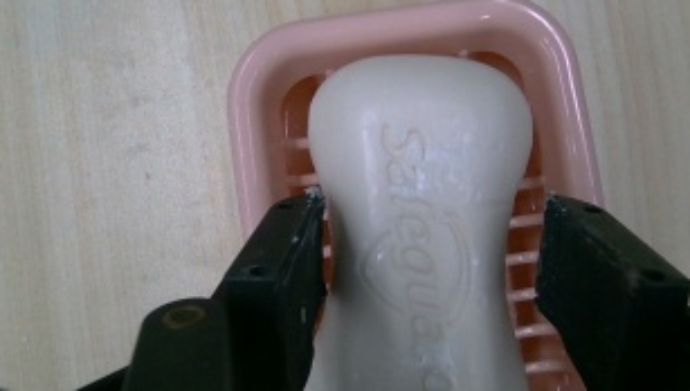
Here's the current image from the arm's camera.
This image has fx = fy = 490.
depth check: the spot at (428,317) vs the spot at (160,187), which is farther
The spot at (160,187).

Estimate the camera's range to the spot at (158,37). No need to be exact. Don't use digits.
Fifteen centimetres.

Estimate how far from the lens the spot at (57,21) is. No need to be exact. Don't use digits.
Fifteen centimetres.

